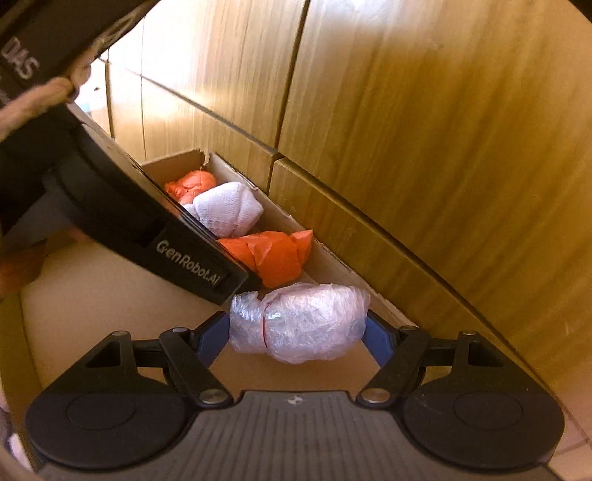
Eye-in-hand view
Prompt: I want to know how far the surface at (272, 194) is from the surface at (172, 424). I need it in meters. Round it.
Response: 0.17m.

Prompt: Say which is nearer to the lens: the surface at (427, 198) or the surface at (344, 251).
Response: The surface at (427, 198).

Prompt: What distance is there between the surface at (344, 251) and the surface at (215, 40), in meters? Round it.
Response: 0.19m.

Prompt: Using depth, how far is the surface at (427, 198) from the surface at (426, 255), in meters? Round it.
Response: 0.03m.

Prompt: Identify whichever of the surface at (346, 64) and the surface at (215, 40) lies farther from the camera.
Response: The surface at (215, 40).

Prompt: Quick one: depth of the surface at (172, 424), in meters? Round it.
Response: 0.04m.

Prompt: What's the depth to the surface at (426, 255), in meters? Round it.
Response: 0.12m.

